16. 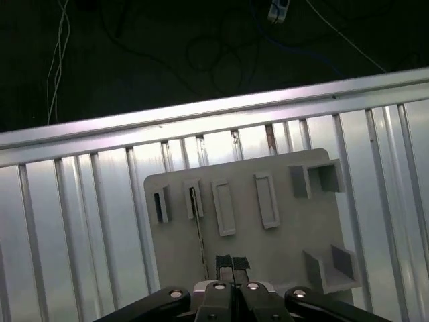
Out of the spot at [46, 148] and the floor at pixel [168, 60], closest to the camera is the spot at [46, 148].
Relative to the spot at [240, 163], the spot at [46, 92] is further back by 81.7 centimetres.
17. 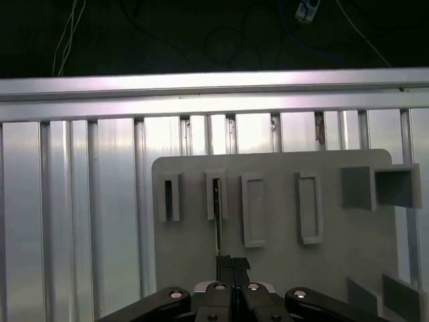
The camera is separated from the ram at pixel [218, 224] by 20.9 centimetres.
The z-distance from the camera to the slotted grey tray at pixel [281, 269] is 22.2 centimetres.
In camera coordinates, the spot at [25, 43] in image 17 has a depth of 104.7 centimetres.
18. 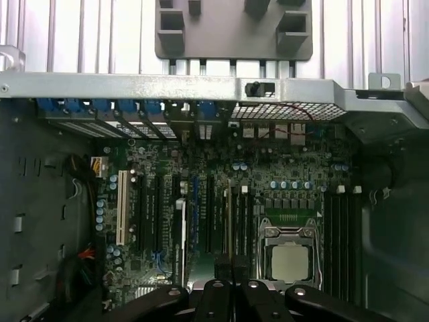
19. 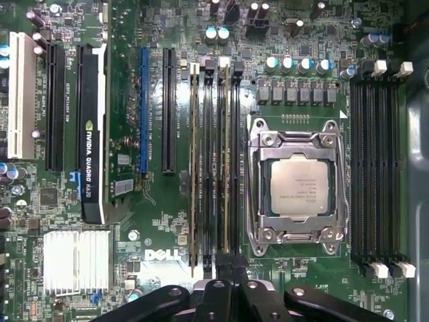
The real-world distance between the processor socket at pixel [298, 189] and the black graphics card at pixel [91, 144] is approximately 14.2 centimetres.
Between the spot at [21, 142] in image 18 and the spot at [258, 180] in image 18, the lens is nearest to the spot at [21, 142] in image 18.
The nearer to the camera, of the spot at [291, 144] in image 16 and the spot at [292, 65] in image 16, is the spot at [291, 144] in image 16.
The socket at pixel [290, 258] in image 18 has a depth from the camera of 31.2 centimetres.
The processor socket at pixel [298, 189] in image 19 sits 19.5 centimetres from the camera.
